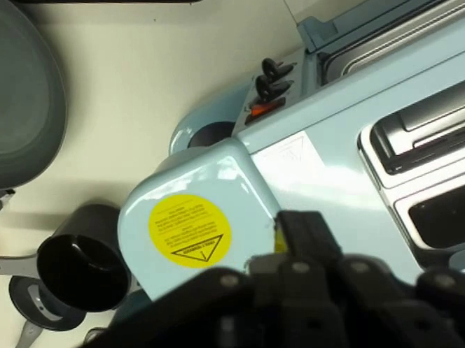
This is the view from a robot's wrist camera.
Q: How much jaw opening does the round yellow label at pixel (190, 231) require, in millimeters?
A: About 63 mm
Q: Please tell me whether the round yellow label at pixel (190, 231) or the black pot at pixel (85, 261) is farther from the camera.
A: The black pot
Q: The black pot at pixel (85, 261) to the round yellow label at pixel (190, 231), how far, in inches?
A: About 12.8 in
